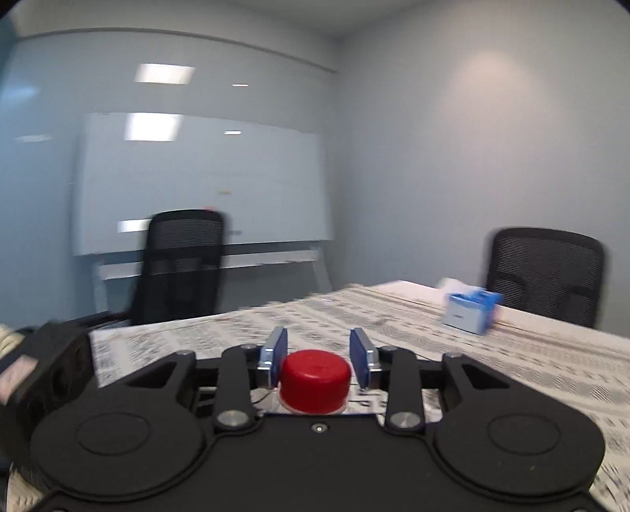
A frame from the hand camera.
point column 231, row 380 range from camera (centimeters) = 7
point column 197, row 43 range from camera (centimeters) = 164
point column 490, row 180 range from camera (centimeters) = 144
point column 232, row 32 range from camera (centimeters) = 174
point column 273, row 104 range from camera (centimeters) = 205
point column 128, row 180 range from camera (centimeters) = 144
